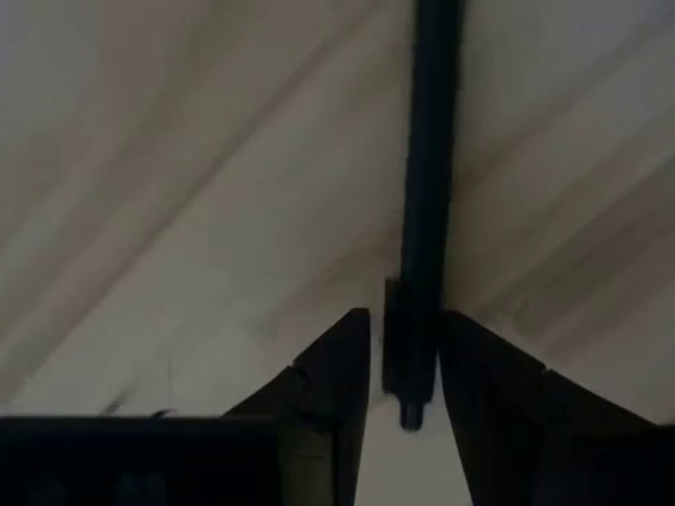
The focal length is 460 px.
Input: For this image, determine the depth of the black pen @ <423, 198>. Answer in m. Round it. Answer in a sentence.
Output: In this image, the depth of the black pen @ <423, 198> is roughly 0.10 m.
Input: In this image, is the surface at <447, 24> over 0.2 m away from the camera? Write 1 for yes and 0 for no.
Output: 0
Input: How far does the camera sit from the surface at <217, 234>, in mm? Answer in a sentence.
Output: The surface at <217, 234> appears at a camera distance of 112 mm.
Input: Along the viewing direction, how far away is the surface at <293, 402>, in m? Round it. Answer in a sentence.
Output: The estimated depth of the surface at <293, 402> from the camera is 0.06 m.
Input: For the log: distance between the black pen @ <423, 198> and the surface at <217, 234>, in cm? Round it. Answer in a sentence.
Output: distance from the black pen @ <423, 198> to the surface at <217, 234> is roughly 5 cm
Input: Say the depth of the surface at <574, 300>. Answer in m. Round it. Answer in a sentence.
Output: Relative to the camera, the surface at <574, 300> sits at a depth of 0.11 m.
